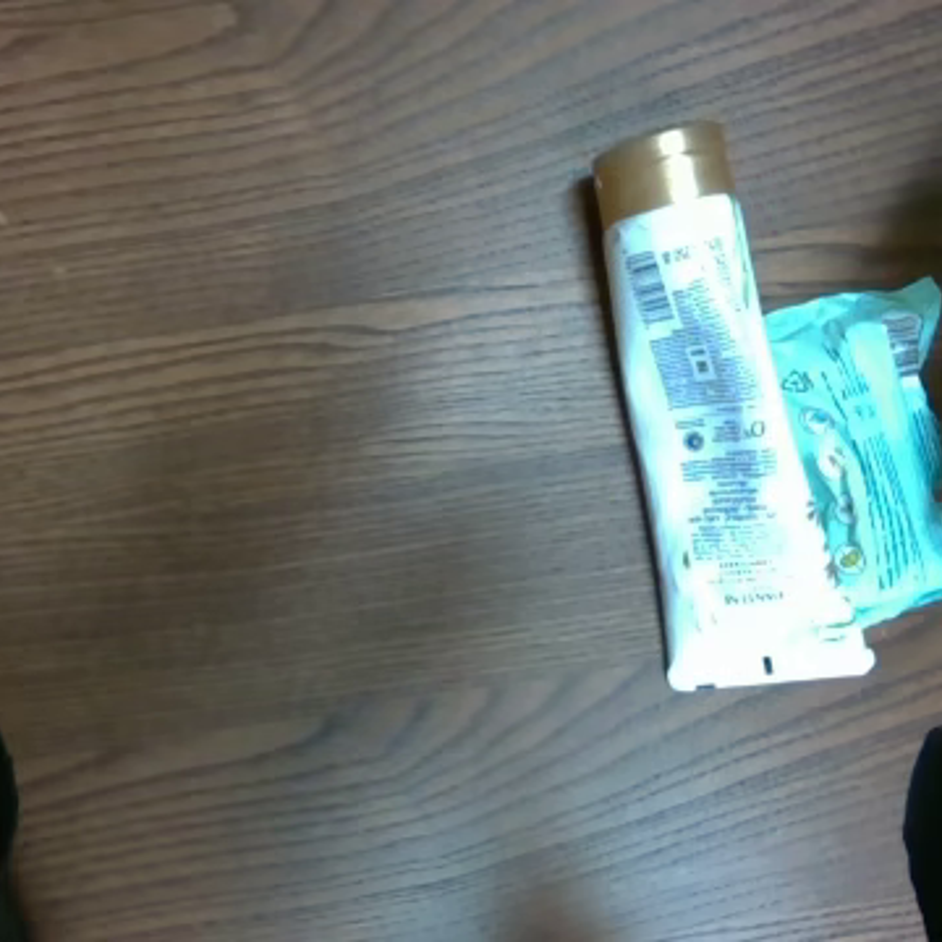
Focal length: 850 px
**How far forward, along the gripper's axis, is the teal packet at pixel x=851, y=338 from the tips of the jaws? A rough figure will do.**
24 cm or so.

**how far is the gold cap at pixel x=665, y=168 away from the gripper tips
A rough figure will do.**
My estimate: 25 cm.

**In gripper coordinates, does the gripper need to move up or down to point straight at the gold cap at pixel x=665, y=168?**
In gripper coordinates, pointing straight at the gold cap at pixel x=665, y=168 requires the gripper to move up.

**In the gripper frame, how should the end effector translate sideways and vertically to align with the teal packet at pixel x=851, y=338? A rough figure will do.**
To line the gripper up with the teal packet at pixel x=851, y=338 in its own frame, it should move 15 cm to the right and 2 cm down.

